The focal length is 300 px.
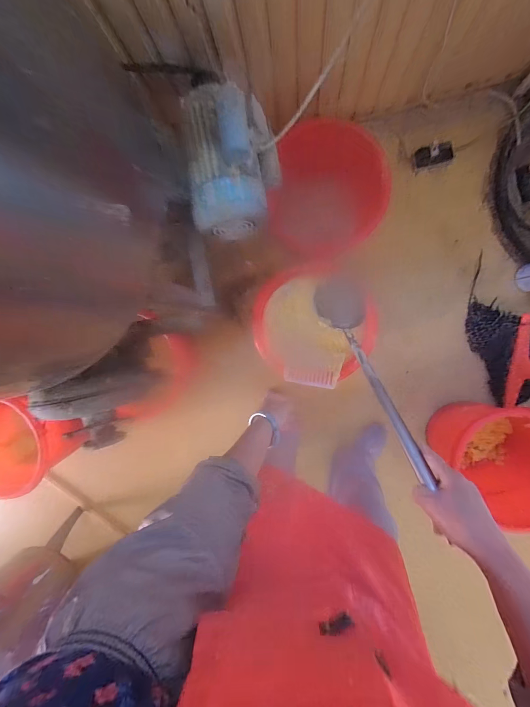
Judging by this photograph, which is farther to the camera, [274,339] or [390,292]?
[390,292]

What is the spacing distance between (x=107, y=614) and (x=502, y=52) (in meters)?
1.519

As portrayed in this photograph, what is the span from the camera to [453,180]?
40.66 inches

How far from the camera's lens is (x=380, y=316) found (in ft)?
3.688

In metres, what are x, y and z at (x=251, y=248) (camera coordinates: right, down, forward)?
(-0.046, -0.363, 1.045)

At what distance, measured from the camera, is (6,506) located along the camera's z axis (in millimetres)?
1246

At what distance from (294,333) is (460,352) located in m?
0.624

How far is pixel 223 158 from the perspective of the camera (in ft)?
1.963

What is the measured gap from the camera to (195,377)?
1141 millimetres

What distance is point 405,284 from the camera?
1.099 meters

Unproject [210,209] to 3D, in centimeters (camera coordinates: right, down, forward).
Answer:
(-11.3, -29.7, 62.6)

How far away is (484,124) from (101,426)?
4.859 ft

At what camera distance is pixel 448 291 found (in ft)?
3.460

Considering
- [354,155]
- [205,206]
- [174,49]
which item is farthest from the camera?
[354,155]

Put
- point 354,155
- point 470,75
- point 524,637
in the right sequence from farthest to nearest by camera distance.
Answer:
point 470,75, point 354,155, point 524,637

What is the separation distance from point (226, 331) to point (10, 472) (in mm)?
960

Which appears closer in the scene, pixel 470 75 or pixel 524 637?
pixel 524 637

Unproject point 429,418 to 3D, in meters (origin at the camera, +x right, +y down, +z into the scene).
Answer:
(0.577, 0.227, 1.057)

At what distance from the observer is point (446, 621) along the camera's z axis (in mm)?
929

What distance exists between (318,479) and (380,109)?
1254mm

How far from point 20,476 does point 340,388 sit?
1.261m

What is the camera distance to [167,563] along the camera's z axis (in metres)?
0.244

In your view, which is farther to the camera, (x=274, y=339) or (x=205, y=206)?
(x=274, y=339)
